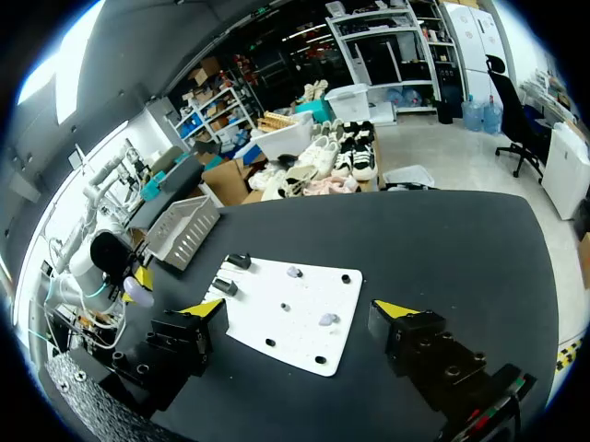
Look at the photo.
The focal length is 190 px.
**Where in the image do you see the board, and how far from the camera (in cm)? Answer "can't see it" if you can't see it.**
column 295, row 308, 27.6 cm

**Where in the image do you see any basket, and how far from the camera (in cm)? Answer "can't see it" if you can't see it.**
column 182, row 231, 47.1 cm

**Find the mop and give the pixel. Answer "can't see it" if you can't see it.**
can't see it

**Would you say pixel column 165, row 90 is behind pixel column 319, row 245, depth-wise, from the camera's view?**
yes

